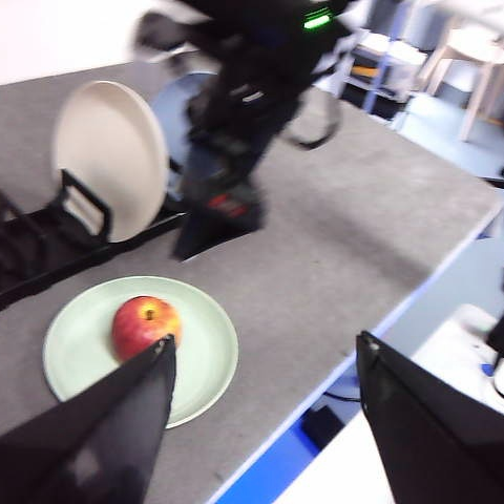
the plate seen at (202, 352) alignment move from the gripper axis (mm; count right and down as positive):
[-75, 227]
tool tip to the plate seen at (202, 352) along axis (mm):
358
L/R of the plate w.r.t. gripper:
left
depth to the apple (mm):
487
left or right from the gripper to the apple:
left
